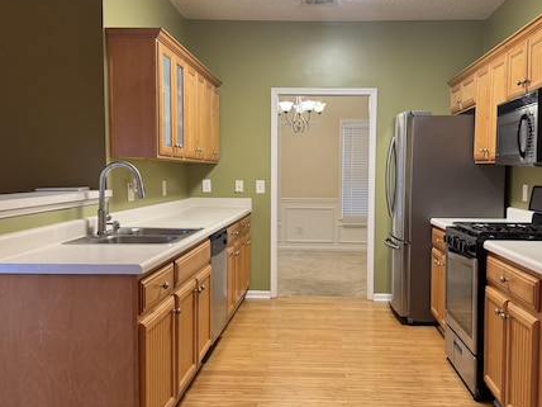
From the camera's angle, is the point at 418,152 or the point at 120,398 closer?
the point at 120,398

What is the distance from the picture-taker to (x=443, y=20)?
4747mm

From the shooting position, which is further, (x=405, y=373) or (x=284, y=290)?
(x=284, y=290)

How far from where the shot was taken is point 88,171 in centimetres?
314

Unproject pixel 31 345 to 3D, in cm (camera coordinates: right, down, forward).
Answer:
(-93, 55, 206)

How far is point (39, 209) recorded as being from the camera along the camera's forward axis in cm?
242

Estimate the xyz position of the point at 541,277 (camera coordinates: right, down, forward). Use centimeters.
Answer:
(111, 30, 205)

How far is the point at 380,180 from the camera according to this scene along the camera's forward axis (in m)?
4.88

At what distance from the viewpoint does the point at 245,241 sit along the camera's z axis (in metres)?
4.71

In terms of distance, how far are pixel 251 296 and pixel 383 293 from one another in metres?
1.30

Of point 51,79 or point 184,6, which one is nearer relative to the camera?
point 51,79

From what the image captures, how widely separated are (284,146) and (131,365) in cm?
637

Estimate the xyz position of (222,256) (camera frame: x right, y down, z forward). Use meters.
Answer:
(-0.34, 0.38, 3.70)

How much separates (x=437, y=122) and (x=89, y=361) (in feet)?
10.1

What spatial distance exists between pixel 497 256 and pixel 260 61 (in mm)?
3173

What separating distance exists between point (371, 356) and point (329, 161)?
16.3ft

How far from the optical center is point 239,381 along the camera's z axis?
307 cm

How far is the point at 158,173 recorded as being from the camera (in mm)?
4200

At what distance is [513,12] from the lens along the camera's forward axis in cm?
401

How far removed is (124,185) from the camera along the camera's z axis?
3470 millimetres

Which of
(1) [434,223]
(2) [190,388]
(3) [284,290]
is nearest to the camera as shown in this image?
(2) [190,388]

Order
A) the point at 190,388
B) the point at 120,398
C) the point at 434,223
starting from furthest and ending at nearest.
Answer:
the point at 434,223 → the point at 190,388 → the point at 120,398

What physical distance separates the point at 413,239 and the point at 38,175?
8.97 ft
